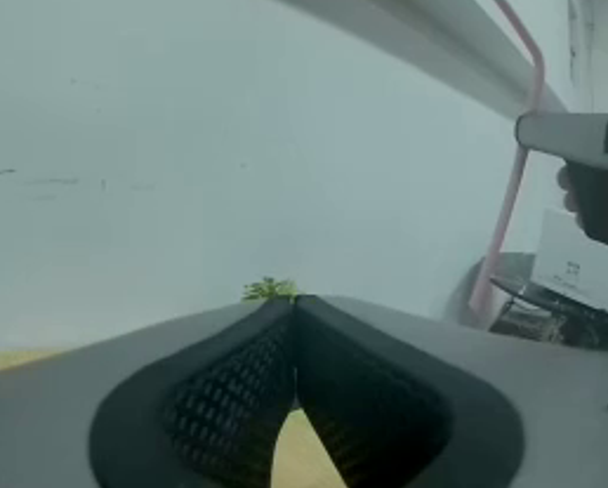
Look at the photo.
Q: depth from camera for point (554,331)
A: 174.5 centimeters.
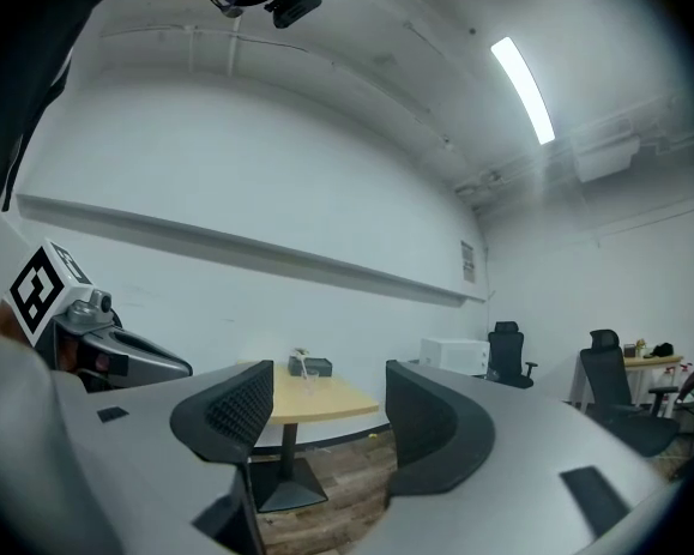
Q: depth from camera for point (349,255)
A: 127.4 centimeters.
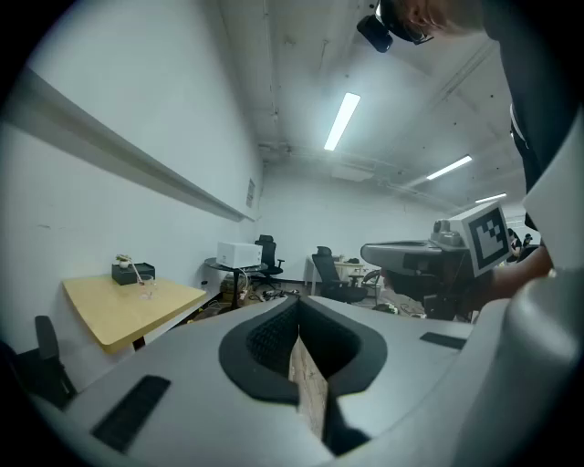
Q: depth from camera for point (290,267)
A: 328.0 centimeters.
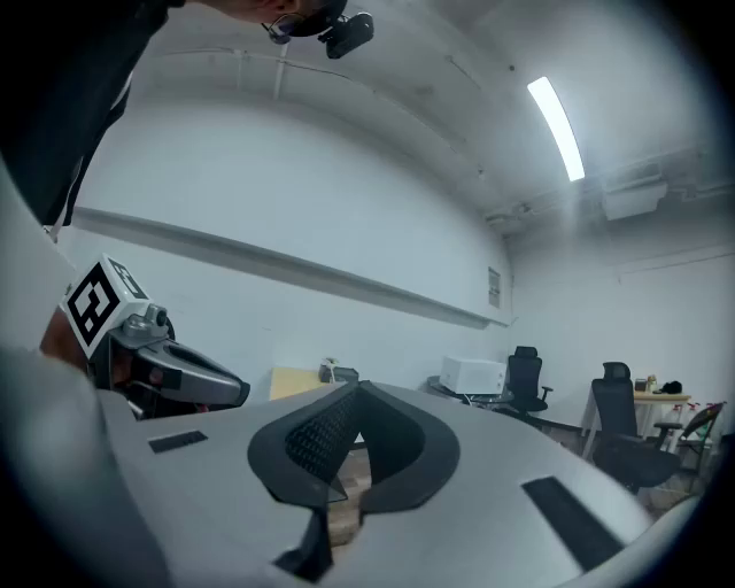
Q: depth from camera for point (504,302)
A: 230.6 centimeters.
